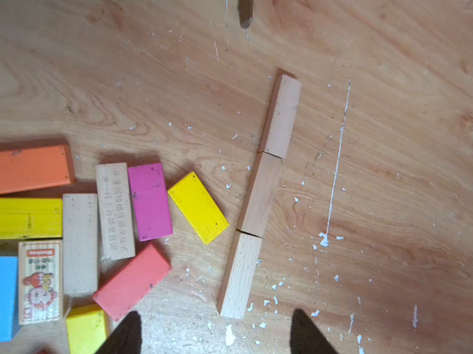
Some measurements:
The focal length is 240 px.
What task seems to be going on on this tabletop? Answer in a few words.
Lining up blocks in a row
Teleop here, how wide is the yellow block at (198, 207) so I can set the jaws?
approx. 0.029m
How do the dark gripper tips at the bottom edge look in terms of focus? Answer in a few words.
Blurry and out of focus
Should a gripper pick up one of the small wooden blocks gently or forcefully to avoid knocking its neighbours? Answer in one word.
Gently
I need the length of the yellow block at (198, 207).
approx. 0.059m
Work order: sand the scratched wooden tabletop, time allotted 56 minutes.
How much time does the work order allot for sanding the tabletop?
56 minutes
